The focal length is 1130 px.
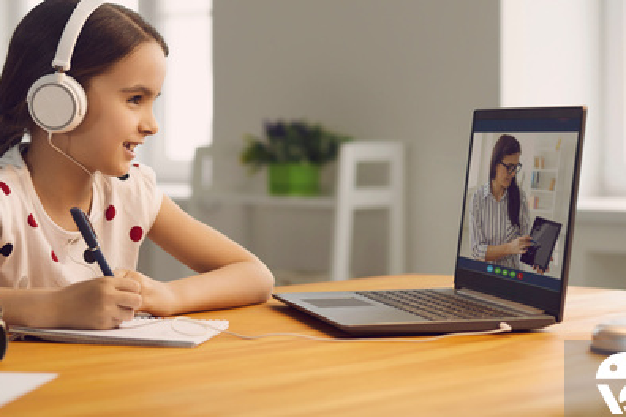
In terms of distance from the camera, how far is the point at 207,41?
389cm

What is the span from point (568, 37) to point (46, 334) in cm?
210

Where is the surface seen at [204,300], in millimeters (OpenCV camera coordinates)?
(-137, 117, 1445)

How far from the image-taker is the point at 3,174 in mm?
1578

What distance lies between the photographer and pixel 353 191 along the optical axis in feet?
9.51

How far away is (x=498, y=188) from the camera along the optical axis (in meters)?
1.36

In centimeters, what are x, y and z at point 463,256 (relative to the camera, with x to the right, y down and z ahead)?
(20, 6, 147)

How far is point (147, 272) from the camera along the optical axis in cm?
355

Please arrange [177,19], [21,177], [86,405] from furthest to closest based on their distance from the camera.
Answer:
1. [177,19]
2. [21,177]
3. [86,405]

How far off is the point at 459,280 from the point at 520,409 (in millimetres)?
648

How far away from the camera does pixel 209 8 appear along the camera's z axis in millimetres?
3917

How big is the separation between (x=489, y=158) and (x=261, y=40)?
6.58 feet

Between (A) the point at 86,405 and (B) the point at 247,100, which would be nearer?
(A) the point at 86,405

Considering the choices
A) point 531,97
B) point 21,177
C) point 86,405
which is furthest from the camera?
point 531,97

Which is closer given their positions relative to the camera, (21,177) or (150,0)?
(21,177)

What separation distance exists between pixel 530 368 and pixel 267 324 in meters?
0.41

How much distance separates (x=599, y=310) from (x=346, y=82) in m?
1.82

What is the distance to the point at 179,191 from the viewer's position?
3.58 m

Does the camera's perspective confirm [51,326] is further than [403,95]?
No

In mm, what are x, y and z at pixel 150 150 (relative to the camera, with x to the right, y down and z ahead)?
(-582, -207, 4070)

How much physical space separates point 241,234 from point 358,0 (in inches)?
31.3

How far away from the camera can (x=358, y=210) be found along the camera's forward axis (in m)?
3.14

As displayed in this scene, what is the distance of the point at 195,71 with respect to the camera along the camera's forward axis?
393 cm
